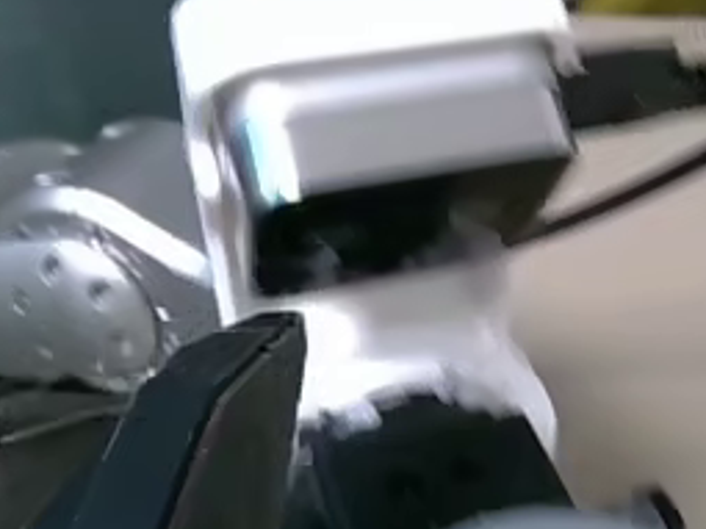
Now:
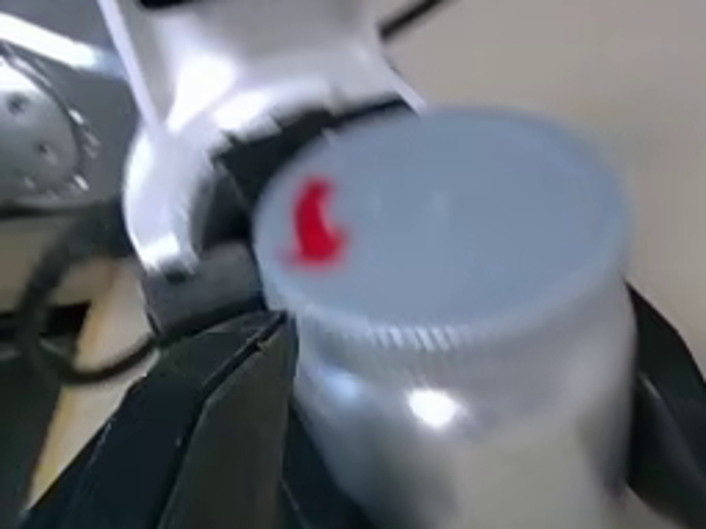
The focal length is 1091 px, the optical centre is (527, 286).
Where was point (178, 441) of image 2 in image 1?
on the gripper
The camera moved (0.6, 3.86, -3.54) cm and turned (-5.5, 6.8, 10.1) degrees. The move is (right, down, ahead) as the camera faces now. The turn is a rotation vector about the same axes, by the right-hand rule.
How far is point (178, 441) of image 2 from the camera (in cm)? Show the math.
In image 1: it moves with the camera, so can't triangulate
Estimated depth ≈ 8.9 cm
